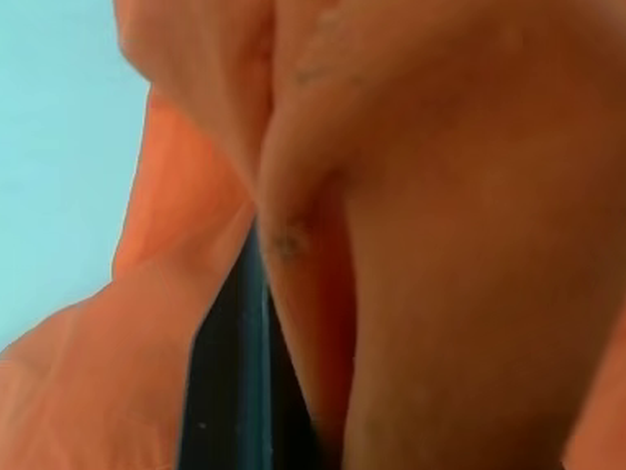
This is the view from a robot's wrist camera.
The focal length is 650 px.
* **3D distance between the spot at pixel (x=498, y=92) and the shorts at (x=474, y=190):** 9 millimeters
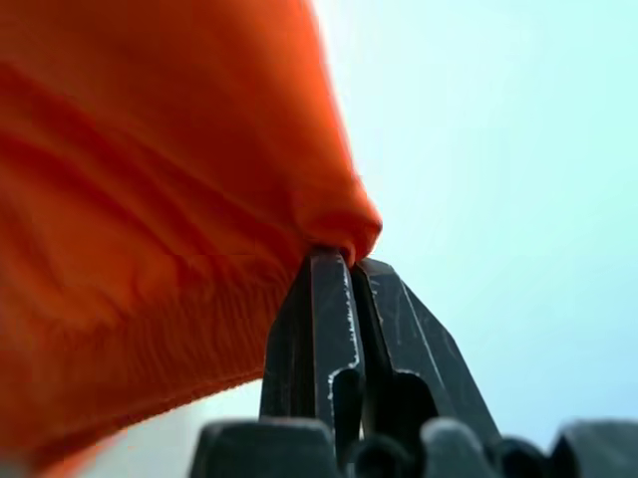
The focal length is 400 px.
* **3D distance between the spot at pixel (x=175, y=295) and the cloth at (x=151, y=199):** 28 millimeters
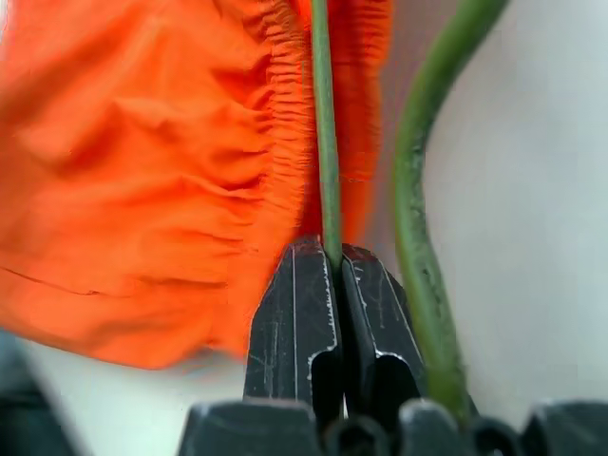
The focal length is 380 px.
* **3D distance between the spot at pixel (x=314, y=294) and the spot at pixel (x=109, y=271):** 118 millimeters
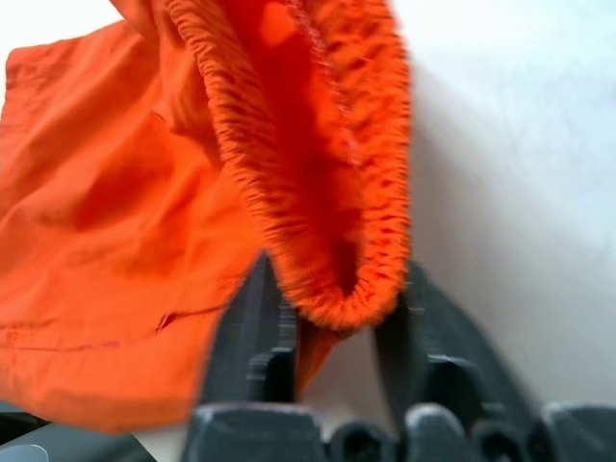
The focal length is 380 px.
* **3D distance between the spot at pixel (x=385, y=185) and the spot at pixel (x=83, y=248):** 142 millimeters
